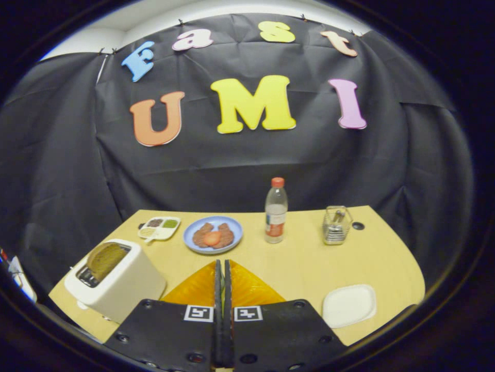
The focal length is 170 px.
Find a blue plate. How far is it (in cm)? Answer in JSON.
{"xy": [215, 220], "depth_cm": 64.8}
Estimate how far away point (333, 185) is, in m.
0.738
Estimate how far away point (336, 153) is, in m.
0.672
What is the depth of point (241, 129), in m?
0.722
